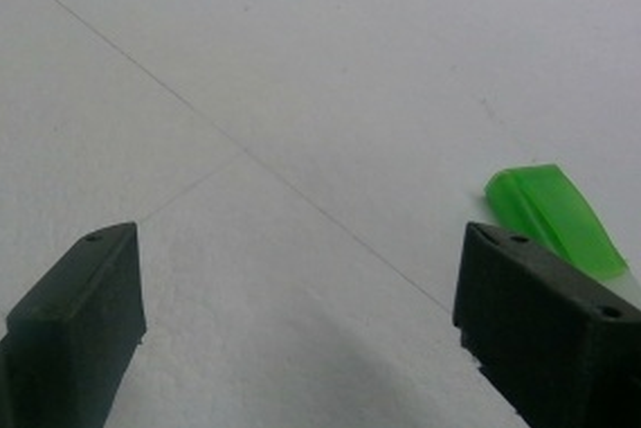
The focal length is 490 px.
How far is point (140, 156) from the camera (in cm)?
17.3
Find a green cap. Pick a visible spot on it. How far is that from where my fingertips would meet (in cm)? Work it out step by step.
Where the fingertips would meet: at (293, 264), depth ≈ 11.2 cm
Green cap: at (543, 210), depth ≈ 14.4 cm
Ahead = object depth - fingertip depth = 14.4 - 11.2 = 3.2 cm
Right of the fingertips ≈ 7.6 cm
Down from the fingertips ≈ -1.4 cm
Straight-line distance = √(ahead² + right² + down²) = √(3.2² + 7.6² + (-1.4)²) = 8.4 cm
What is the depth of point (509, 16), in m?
0.227
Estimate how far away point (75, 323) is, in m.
0.067
